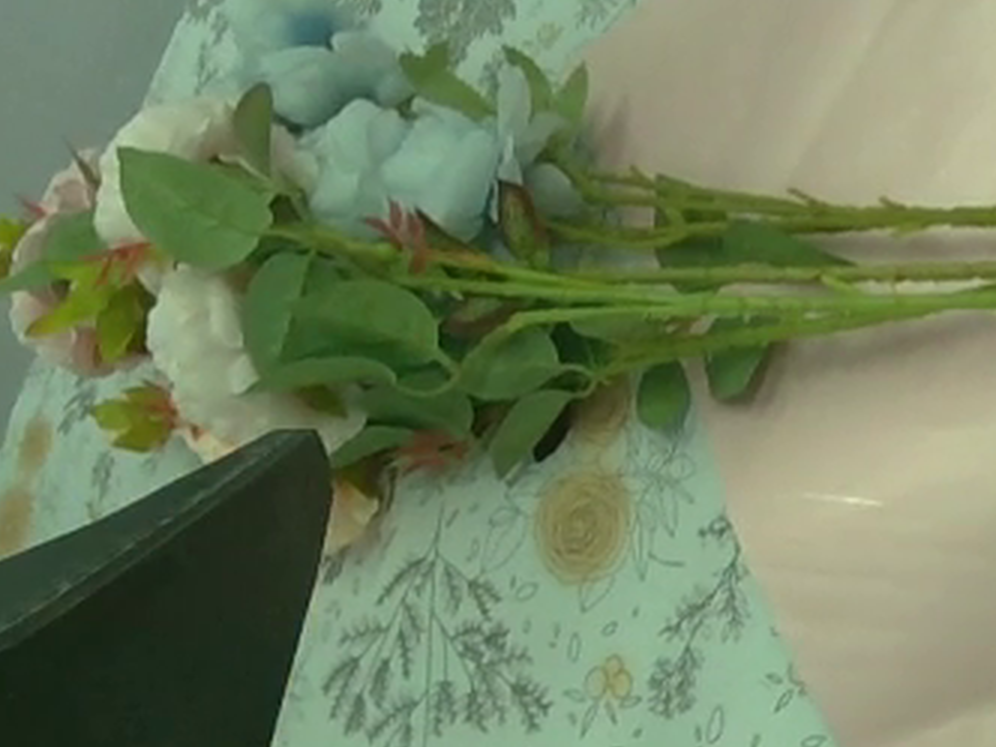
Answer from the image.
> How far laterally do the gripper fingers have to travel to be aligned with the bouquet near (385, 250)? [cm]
Looks like 9.0 centimeters left.
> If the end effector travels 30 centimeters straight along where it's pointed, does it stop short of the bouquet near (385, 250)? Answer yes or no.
no
